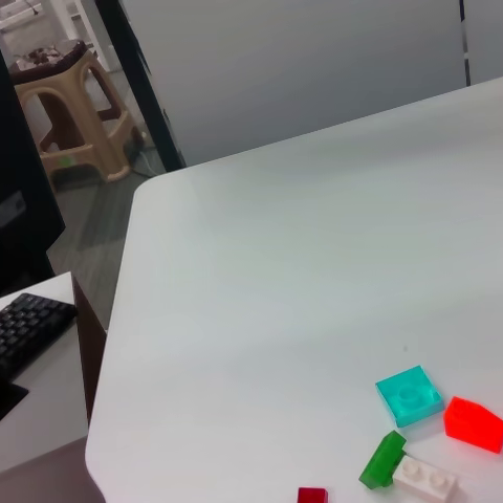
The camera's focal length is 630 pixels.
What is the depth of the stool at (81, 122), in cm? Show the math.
Real size ≈ 43.5 cm
Edges: (58, 61), (104, 179)
Size in pixels = √((104 − 58)² + (179 − 61)²) = 127 px
Distance from the camera = focal length × real size / size in pixels = 630 × 43.5 / 127 = 215.8 cm
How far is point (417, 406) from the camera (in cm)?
38.5
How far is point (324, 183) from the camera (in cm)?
63.5
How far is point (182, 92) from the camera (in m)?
0.785
